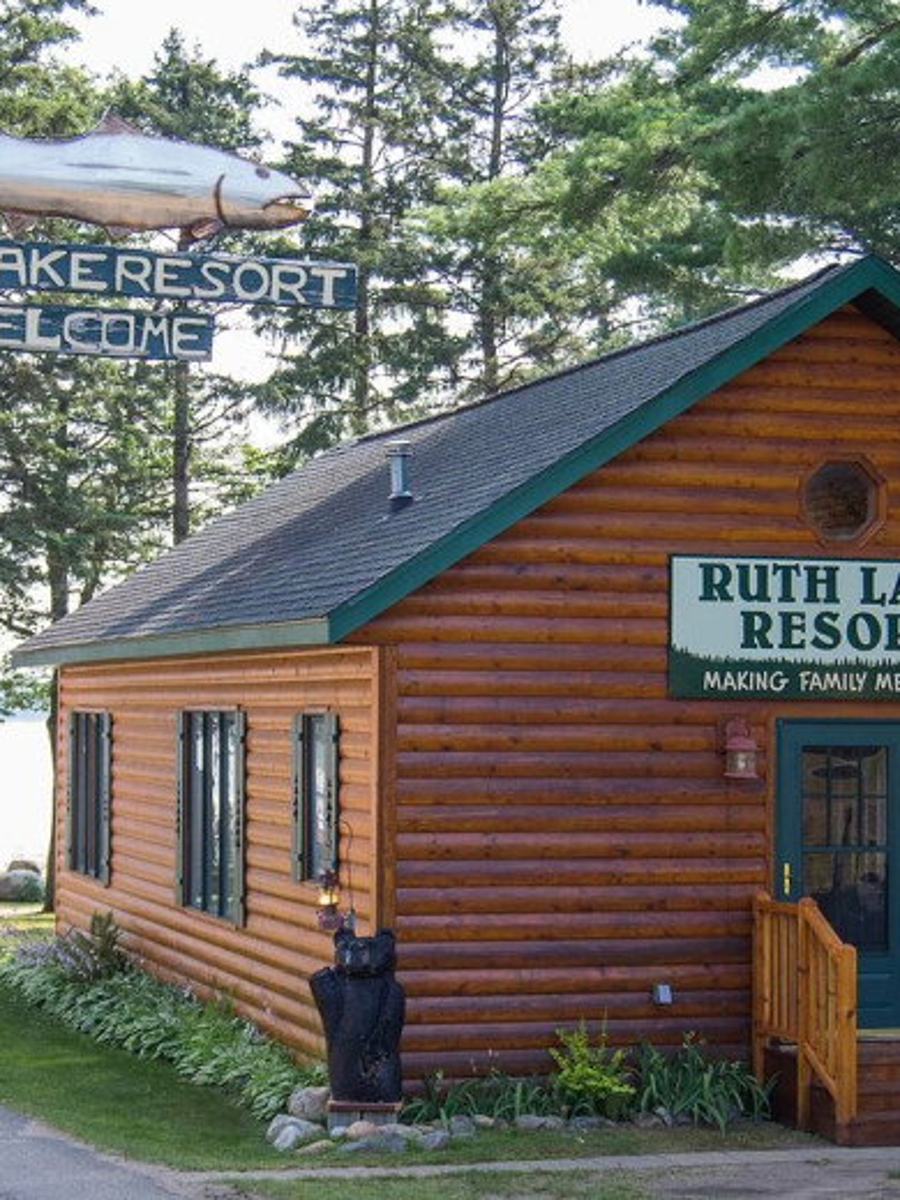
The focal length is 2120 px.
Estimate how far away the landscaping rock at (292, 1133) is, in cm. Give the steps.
Edges: (271, 1121), (324, 1136)
Real span ≈ 34.7 cm
Span in the image = sqrt((324 - 271)^2 + (1136 - 1121)^2) = 55 px
Depth = focal length * real span / span in the image = 2120 * 34.7 / 55 = 1337.5 cm
